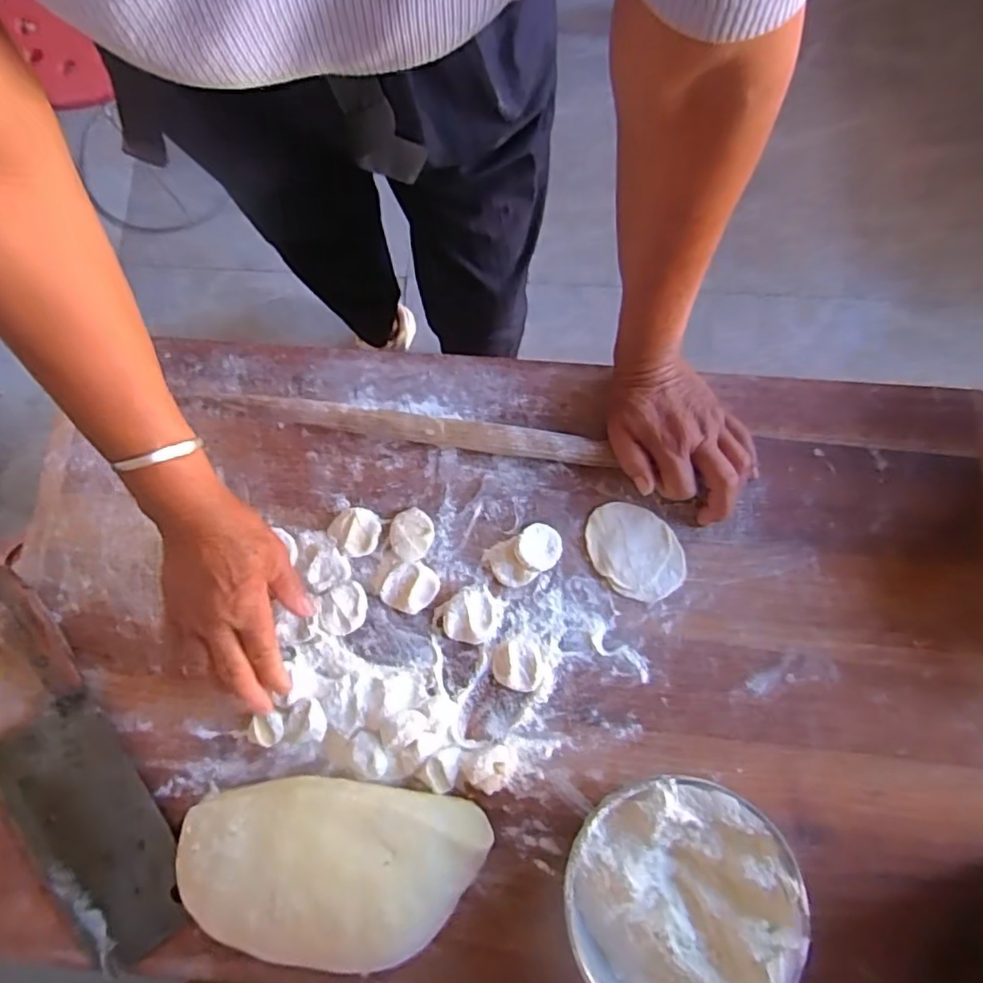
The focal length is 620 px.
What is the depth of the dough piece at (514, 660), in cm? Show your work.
Edge pixels: (519, 634), (519, 693)
Real size ~ 4.4 cm
Size in pixels = 693 - 634 = 59 px
Distance from the camera = focal length * real size / size in pixels = 620 * 4.4 / 59 = 46.2 cm
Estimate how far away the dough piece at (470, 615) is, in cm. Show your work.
Edge pixels: (473, 585), (473, 645)
Real size ~ 4.6 cm
Size in pixels = 645 - 585 = 60 px
Distance from the camera = focal length * real size / size in pixels = 620 * 4.6 / 60 = 47.5 cm
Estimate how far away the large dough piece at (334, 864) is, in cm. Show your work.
Edge pixels: (180, 834), (476, 878)
Real size ~ 20.8 cm
Size in pixels = sqrt((476 - 180)**2 + (878 - 834)**2) = 299 px
Distance from the camera = focal length * real size / size in pixels = 620 * 20.8 / 299 = 43.1 cm
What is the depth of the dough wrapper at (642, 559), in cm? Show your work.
Edge pixels: (635, 504), (635, 600)
Real size ~ 7.7 cm
Size in pixels = 600 - 504 = 96 px
Distance from the camera = focal length * real size / size in pixels = 620 * 7.7 / 96 = 49.7 cm
